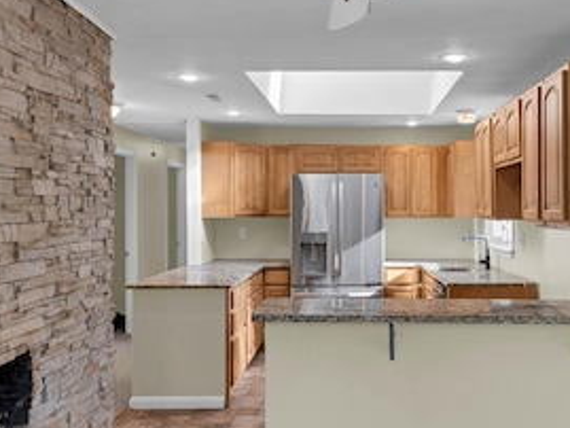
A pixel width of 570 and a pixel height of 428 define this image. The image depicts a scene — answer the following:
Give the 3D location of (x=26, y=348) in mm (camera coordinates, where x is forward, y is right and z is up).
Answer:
(2489, -897, -471)

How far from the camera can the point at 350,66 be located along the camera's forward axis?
4.14 metres

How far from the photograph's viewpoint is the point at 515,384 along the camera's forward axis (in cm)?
268

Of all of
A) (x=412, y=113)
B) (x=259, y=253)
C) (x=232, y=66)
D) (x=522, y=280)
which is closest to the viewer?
(x=232, y=66)

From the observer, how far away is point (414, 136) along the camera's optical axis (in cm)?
694

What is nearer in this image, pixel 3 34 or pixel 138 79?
pixel 3 34

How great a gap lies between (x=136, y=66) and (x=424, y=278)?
10.8 ft

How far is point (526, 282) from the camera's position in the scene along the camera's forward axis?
4.74m

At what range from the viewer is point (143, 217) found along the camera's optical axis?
7537 mm

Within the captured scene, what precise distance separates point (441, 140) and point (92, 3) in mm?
4711

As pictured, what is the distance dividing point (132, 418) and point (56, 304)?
83.0 inches

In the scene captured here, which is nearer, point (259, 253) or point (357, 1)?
point (357, 1)

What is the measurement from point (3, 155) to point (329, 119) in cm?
433

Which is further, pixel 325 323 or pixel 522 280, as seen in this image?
pixel 522 280

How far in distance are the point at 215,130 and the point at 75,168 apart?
13.8 ft

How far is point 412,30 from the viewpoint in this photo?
3.26 metres

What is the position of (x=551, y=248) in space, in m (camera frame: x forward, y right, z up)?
(4.36, 1.79, -0.23)

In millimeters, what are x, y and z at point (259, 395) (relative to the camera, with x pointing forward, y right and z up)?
(4959, -168, -1310)

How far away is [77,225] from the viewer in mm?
2890

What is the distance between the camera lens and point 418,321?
2.59 meters

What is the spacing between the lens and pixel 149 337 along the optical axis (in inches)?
188

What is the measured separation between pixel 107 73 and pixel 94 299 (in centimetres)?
107

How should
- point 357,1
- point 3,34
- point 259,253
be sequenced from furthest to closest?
1. point 259,253
2. point 3,34
3. point 357,1
